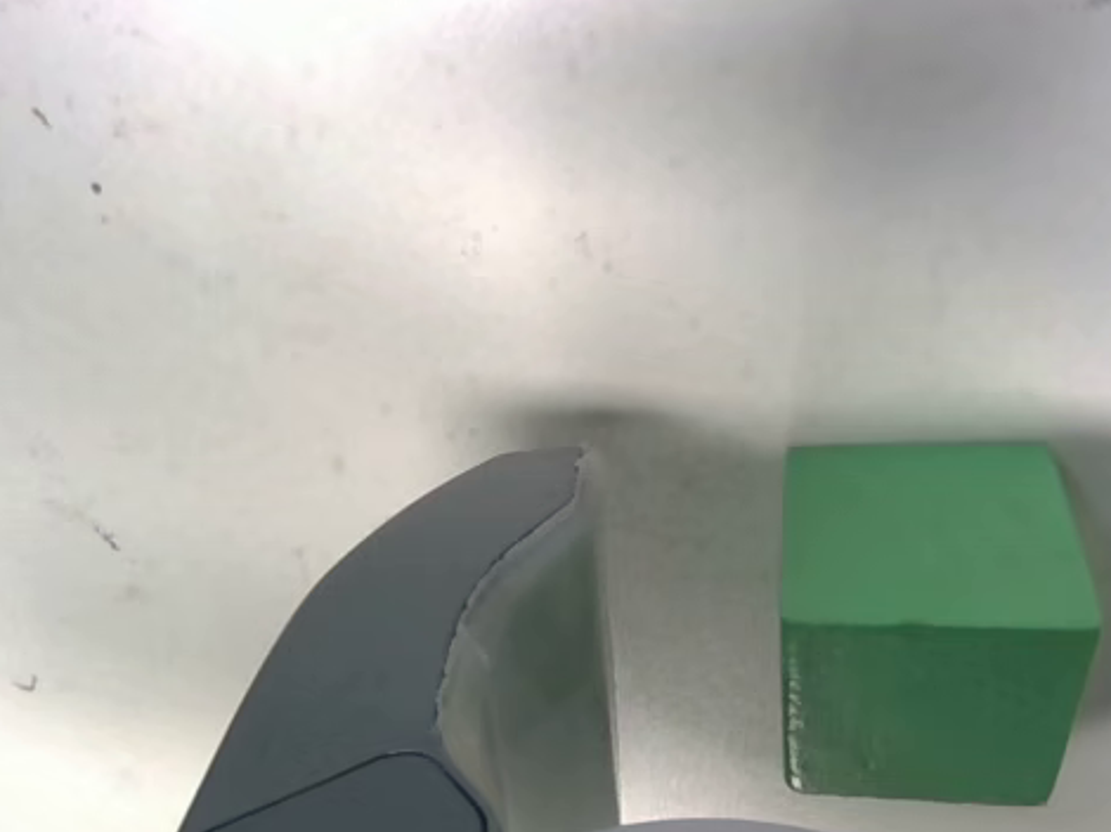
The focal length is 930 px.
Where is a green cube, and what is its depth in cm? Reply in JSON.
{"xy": [941, 622], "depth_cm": 11.9}
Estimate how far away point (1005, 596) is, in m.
0.120
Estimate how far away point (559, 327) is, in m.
0.142
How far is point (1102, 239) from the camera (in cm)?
11.9
